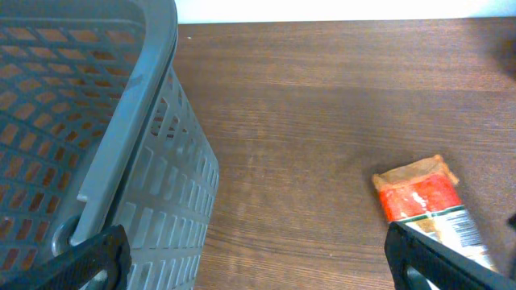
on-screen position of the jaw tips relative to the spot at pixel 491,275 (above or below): above
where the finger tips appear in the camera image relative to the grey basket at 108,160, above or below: below
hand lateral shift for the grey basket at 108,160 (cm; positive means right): -6.8
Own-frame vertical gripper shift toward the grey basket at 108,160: up
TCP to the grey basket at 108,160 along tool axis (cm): 3.3
